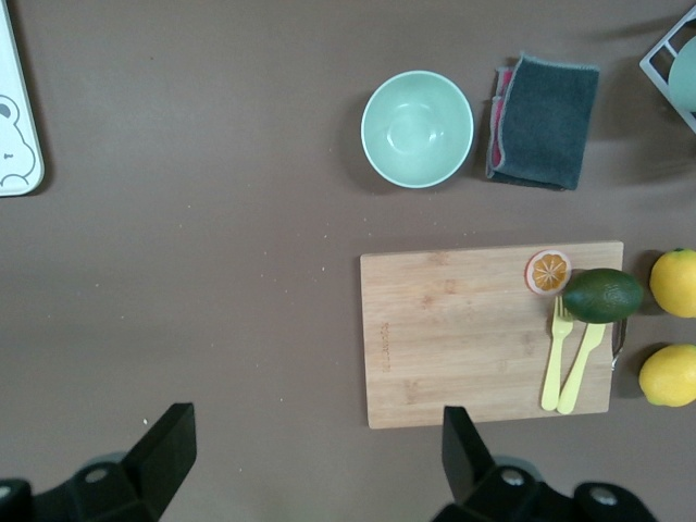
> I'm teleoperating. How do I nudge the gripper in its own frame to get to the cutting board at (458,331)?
151 millimeters right, 70 millimeters down, 365 millimeters forward.
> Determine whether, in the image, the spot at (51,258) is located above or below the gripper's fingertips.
Above.
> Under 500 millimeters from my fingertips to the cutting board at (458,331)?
Yes.
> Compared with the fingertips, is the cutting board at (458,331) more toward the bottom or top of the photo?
Top.
